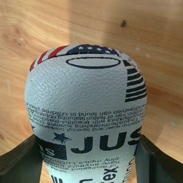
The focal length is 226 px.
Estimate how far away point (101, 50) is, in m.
0.11
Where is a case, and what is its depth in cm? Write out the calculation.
Location: (88, 127)
Endpoints: (28, 116), (142, 127)
Apparent size = √((142 − 28)² + (127 − 116)²) = 115 px
Real size ≈ 6.2 cm
Distance from the camera = focal length × real size ÷ apparent size = 226 × 6.2 ÷ 115 = 12.2 cm
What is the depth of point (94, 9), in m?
0.14
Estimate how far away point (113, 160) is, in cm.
13.2
